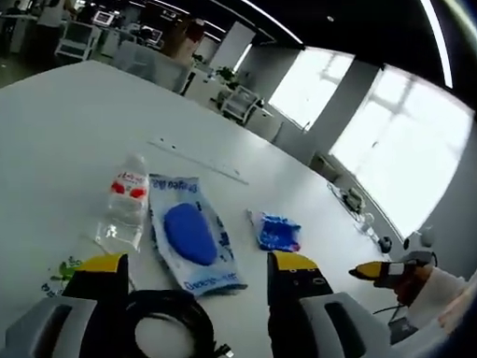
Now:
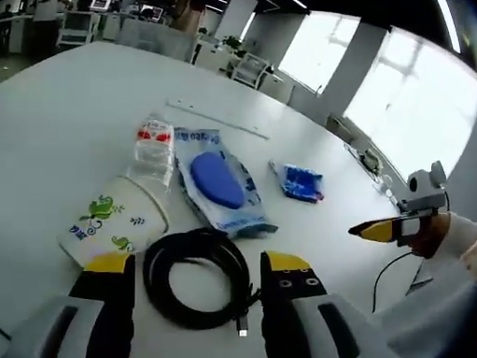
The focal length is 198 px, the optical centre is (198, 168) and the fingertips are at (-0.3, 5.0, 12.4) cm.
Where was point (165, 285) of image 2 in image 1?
[132, 339]
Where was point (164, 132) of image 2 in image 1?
[139, 186]
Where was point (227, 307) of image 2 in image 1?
out of view
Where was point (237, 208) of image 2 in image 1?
[208, 265]
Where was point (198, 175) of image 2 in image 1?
[171, 229]
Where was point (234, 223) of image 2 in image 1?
[203, 283]
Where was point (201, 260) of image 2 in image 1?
[167, 316]
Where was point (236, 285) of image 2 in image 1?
[200, 341]
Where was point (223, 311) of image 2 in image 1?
out of view
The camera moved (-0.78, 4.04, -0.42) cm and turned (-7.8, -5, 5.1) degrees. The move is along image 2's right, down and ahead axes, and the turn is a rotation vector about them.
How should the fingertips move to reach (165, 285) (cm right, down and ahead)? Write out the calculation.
In image 1: (132, 339)
Lens distortion: too large to triangulate
Estimated depth: about 15.5 cm
Right of the camera: about -3.0 cm
Down from the camera: about 10.7 cm
From the fingertips = (right, down, depth) - fingertips = (-3.0, 10.7, 15.5) - (-0.3, 5.0, 12.4) = (-2.7, 5.7, 3.1) cm
Would closing now pinch that exact spot? no
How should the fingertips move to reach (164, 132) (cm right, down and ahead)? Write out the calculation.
In image 1: (139, 186)
Lens distortion: small
Corrected for the turn = (139, 186) rotated by (7.8, 5, -5.1) degrees = (158, 163)
Parallax in y = 163 - 132 = 31 px
Pixels from centre = 163 - 168 = -5 px
Depth = (focal length * move down - pixels from centre * move ahead) / parallax = (198 * 4.04 - (-5) * (-0.42)) / 31 = (799.92 - 2.1) / 31 = 797.82 / 31 = 25.7 cm
Right of the camera = (x - centre x) * depth / focal length = (164 - 198) * 25.7 / 198 = -4.4 cm
Down from the camera = (y - centre y) * depth / focal length = (132 - 168) * 25.7 / 198 = -4.7 cm
From the fingertips = (right, down, depth) - fingertips = (-4.4, -4.7, 25.7) - (-0.3, 5.0, 12.4) = (-4.1, -9.7, 13.3) cm
Would closing now pinch that exact spot? no
